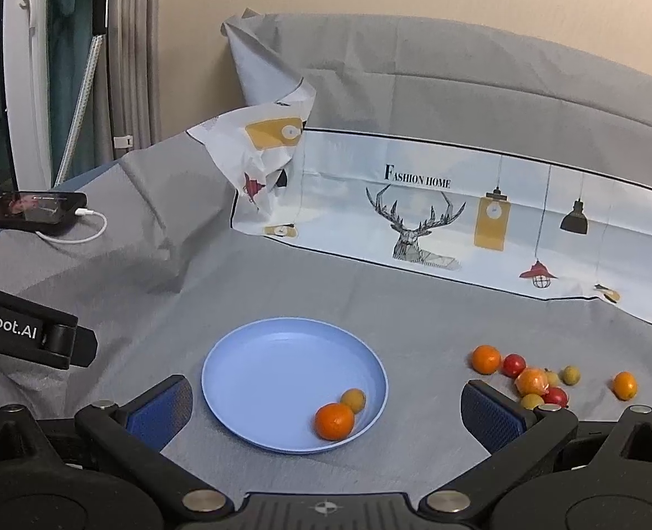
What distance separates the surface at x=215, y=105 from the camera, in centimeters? 104.1 centimeters.
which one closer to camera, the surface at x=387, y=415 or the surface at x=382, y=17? The surface at x=387, y=415.
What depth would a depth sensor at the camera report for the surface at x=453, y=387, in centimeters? 45.5 centimeters.
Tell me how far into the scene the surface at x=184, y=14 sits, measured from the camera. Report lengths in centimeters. 95.2 centimeters.
